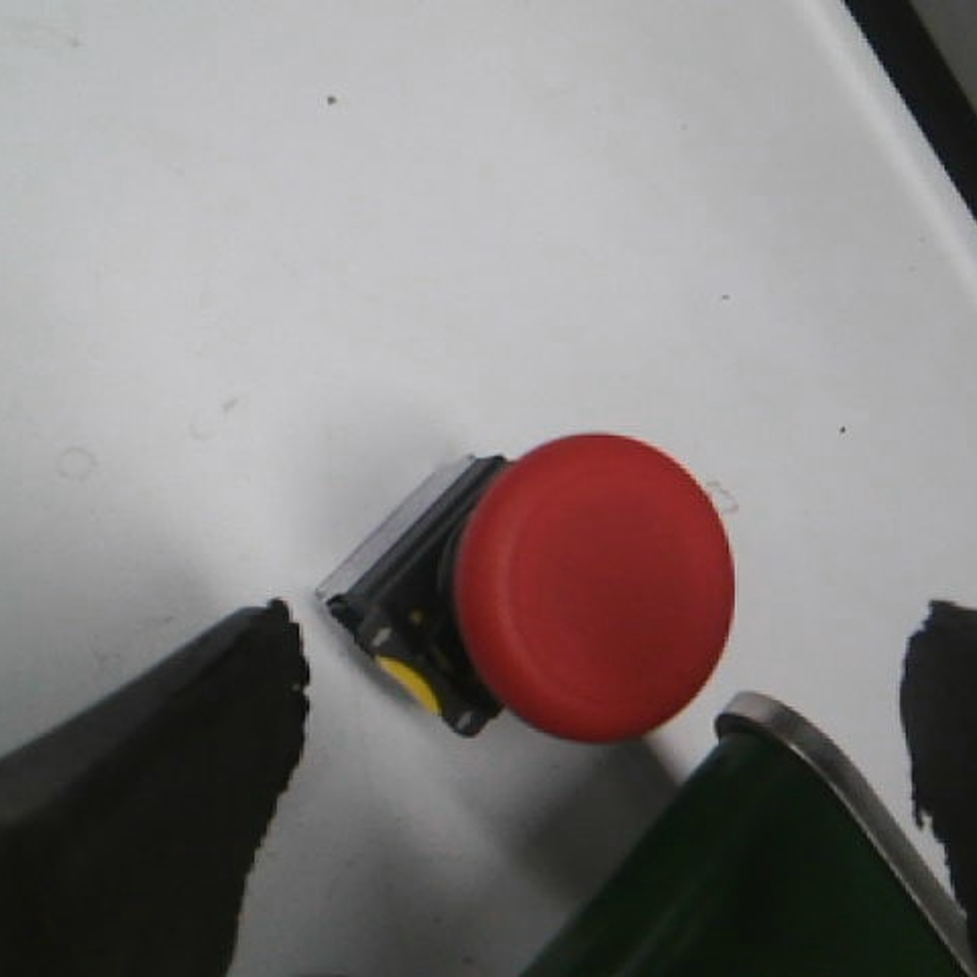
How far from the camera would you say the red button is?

12.5 centimetres

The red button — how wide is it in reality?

3.8 centimetres

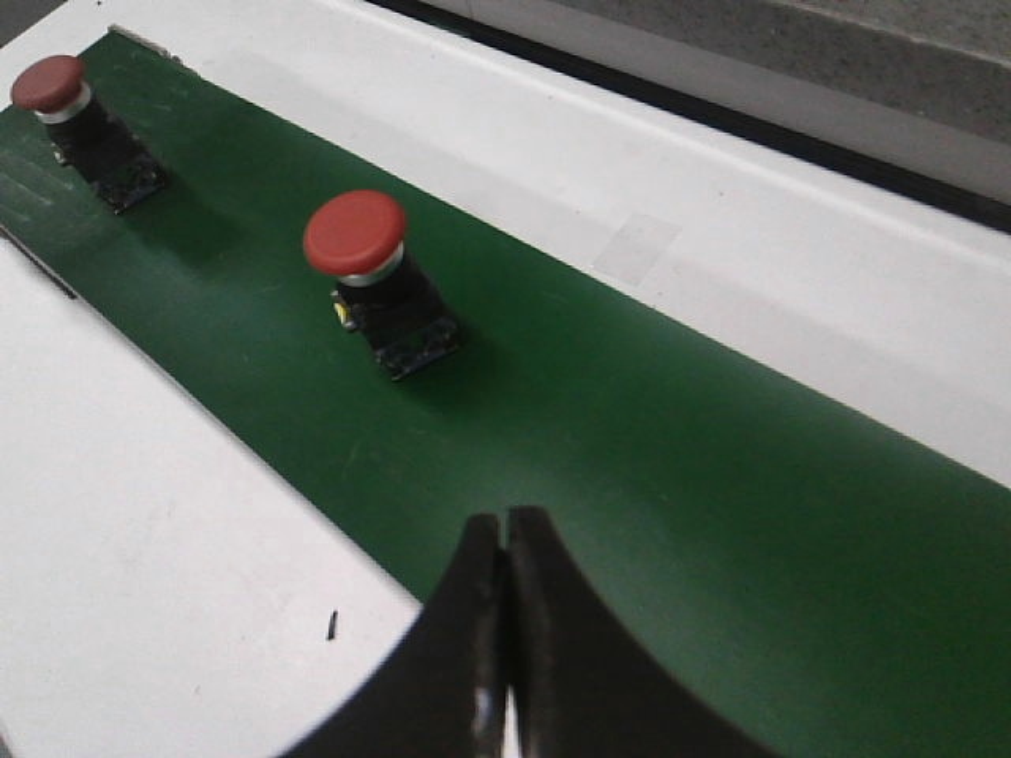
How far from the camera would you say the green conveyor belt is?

25.1 centimetres

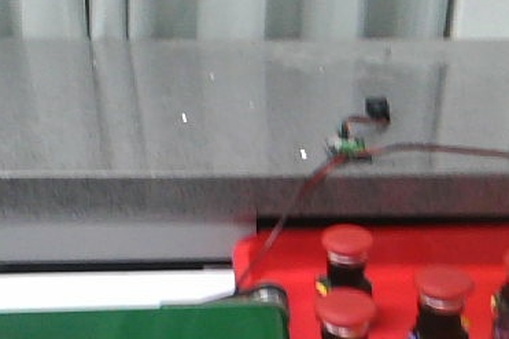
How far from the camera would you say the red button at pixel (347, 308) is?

39.9 centimetres

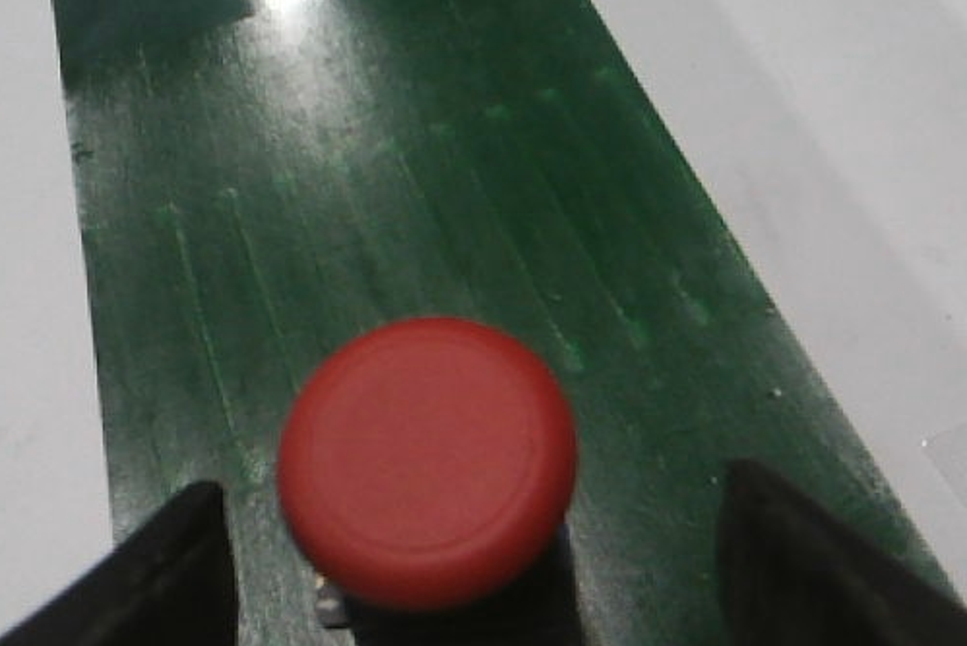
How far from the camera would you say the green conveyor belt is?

25.3 centimetres

